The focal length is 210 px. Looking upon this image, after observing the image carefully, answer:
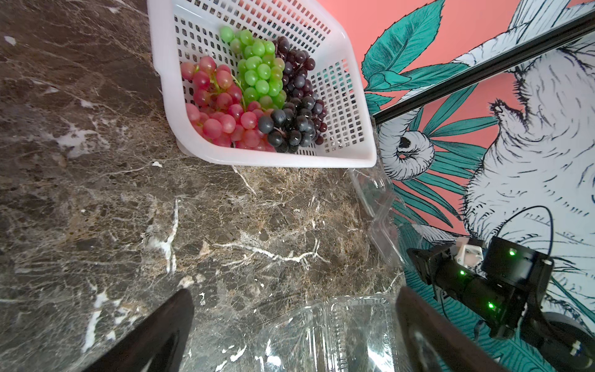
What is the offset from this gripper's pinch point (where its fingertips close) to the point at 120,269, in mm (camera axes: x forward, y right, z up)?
(90, -153, -23)

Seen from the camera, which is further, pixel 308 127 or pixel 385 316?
pixel 385 316

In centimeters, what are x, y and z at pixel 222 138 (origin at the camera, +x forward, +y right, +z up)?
(21.6, -7.3, 4.1)

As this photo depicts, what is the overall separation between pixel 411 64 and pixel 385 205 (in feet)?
1.216

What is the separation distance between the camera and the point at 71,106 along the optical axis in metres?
0.185

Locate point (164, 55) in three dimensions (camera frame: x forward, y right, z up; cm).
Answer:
(15.4, -9.5, 8.7)

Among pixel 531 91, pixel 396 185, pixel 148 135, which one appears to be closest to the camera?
pixel 148 135

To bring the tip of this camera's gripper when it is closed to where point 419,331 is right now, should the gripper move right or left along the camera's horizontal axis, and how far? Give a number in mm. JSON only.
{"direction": "right", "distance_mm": 48}

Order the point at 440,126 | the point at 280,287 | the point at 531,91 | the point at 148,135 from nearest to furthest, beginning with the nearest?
the point at 148,135 < the point at 280,287 < the point at 531,91 < the point at 440,126

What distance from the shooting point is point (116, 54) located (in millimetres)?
220

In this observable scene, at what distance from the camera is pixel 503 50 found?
535 mm

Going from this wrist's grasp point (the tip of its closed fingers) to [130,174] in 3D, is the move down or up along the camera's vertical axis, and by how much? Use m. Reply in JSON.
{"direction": "up", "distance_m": 0.056}

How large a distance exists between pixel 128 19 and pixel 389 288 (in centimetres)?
67.6

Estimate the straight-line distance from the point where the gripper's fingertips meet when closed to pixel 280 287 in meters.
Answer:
0.227

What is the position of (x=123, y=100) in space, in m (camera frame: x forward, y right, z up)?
(0.215, -0.174, 0.077)

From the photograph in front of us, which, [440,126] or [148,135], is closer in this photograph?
[148,135]

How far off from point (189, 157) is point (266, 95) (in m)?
0.124

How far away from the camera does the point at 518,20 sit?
46.1 centimetres

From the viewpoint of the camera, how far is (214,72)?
0.813ft

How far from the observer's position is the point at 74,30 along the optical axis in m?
0.199

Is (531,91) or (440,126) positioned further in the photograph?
(440,126)

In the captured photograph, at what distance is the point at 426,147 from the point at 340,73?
1.499 ft

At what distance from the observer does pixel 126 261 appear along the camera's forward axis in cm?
18.9

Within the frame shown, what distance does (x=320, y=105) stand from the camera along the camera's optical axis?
0.381m

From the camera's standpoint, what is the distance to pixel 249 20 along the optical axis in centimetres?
31.9

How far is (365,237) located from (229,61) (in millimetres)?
443

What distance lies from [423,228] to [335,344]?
478 millimetres
